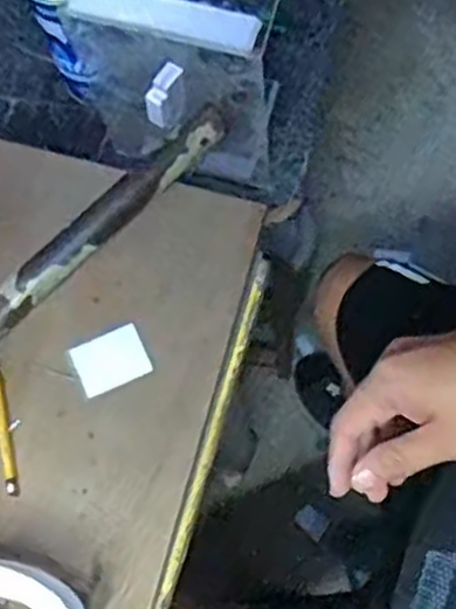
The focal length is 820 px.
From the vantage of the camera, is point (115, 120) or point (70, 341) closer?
point (70, 341)

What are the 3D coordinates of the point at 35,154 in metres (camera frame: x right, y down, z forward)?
(-0.142, -0.109, 0.641)

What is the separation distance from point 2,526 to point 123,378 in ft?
0.429

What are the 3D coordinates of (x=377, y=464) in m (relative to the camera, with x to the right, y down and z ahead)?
(0.084, 0.091, 0.451)

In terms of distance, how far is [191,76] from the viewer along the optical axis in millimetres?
663

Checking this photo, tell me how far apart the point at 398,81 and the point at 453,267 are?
1.098ft

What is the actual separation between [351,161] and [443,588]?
1.084 meters

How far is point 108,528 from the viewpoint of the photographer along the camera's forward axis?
0.562 metres

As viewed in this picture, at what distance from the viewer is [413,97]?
4.805 feet

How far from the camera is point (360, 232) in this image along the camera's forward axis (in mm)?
1445

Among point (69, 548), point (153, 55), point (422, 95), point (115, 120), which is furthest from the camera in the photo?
point (422, 95)

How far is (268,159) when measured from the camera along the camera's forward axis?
813 mm

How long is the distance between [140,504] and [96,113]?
43.2 cm

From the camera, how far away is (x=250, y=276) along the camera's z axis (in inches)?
24.32

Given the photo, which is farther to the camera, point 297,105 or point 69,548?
point 297,105

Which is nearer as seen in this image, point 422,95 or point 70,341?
point 70,341

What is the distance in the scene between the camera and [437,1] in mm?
1432

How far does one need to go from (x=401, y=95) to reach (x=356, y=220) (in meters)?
0.230

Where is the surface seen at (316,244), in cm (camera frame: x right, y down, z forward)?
(13.9, -8.9, 129.0)

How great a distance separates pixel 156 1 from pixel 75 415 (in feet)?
1.028

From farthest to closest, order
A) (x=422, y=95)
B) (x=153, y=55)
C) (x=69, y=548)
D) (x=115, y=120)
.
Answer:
(x=422, y=95) → (x=115, y=120) → (x=153, y=55) → (x=69, y=548)

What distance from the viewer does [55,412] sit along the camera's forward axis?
1.937 feet

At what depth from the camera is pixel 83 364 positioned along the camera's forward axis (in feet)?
1.962
